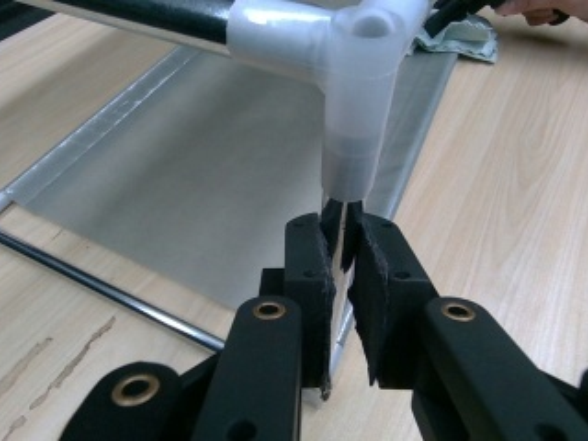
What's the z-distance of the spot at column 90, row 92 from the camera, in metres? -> 0.380 metres
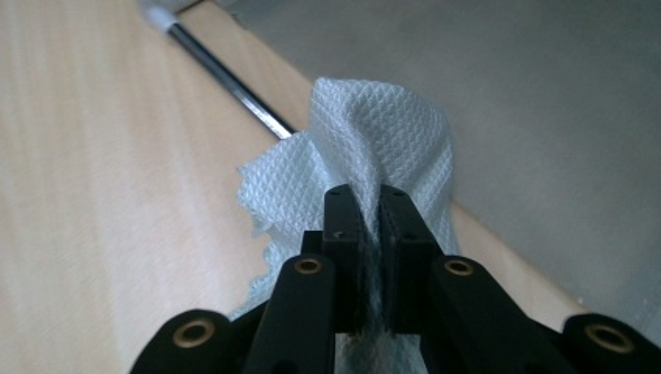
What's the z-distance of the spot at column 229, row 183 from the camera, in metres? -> 0.138 metres
